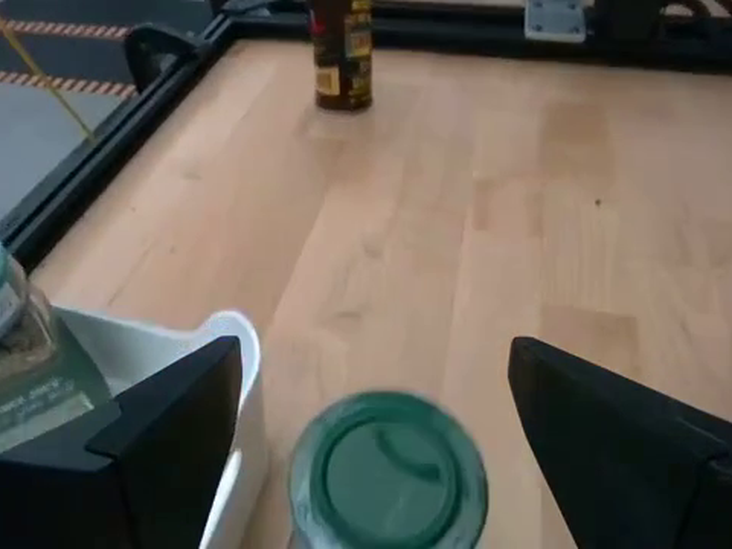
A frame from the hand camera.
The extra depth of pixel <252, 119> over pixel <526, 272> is 11 cm.
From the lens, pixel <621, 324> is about 27 cm away.
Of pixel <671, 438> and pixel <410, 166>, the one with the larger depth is pixel <410, 166>.
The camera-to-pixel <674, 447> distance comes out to 7 cm.
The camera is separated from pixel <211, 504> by 9 cm.
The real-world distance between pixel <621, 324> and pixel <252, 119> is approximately 30 cm.
